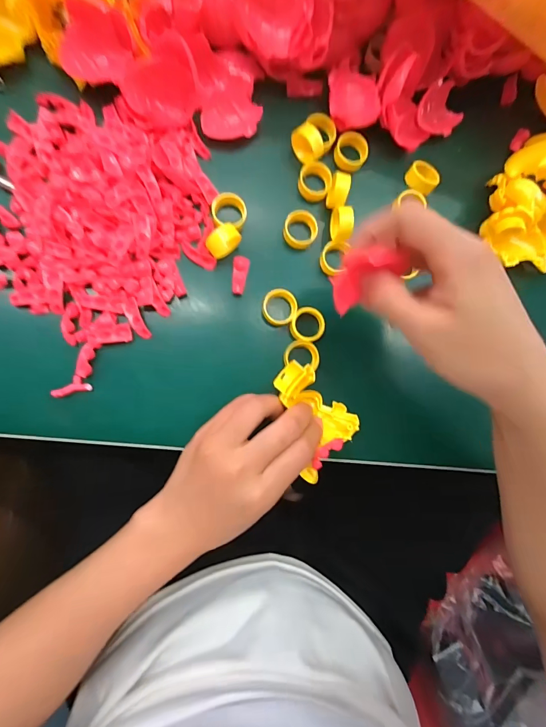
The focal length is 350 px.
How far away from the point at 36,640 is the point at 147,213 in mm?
307

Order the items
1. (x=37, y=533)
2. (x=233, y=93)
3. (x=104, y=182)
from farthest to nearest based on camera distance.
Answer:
1. (x=37, y=533)
2. (x=233, y=93)
3. (x=104, y=182)

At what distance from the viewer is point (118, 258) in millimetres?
238

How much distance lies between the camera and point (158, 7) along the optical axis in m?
0.223

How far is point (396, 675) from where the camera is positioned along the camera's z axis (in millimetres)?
325

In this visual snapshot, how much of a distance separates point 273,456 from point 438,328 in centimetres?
11.9

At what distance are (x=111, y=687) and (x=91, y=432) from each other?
210mm

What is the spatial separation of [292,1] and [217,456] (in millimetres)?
304

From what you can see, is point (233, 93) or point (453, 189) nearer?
point (233, 93)

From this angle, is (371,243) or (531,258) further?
(531,258)

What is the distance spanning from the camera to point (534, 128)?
0.314 metres

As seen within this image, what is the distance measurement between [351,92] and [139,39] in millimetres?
156

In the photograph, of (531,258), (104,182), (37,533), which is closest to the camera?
(104,182)

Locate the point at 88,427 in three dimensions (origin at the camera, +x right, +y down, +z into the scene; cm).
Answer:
(-13.3, 4.6, 25.6)

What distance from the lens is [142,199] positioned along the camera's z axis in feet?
0.808

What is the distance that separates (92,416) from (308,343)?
0.167 m

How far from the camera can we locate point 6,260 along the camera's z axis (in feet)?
0.795

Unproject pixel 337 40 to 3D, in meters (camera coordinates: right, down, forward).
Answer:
(0.050, -0.248, 0.272)

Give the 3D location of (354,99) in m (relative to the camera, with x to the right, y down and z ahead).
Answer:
(0.063, -0.205, 0.275)

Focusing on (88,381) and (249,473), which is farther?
(88,381)

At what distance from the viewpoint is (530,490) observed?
0.673 ft

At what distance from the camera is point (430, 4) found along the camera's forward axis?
27.2cm

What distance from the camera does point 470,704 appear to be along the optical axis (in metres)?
0.465
